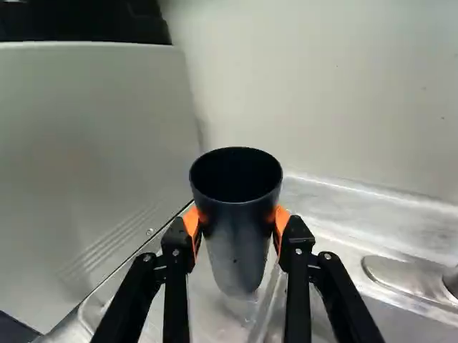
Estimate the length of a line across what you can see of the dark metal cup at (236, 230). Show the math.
Physical span: about 16.4 cm
Edges: (236, 147), (236, 294)
Apparent span = 294 - 147 = 147 px
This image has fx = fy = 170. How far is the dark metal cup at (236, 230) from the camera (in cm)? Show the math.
Distance from the camera = focal length * physical span / apparent span = 170 * 16.4 / 147 = 19.0 cm
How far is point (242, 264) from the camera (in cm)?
16.2
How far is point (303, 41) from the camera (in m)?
0.265
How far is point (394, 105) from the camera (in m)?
0.251
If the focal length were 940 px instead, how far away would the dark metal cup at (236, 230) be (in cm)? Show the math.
Distance from the camera = focal length * physical span / apparent span = 940 * 16.4 / 147 = 104.9 cm
